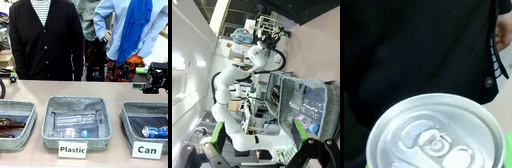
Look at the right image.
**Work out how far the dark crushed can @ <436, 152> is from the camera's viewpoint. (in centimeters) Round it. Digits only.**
11

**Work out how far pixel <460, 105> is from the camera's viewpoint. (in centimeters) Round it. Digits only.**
12

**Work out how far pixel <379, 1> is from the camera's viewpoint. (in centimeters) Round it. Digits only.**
22

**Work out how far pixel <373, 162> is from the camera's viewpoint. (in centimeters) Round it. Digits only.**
11

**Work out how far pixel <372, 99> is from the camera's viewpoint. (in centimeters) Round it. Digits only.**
26

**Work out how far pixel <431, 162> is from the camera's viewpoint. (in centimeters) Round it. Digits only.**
10

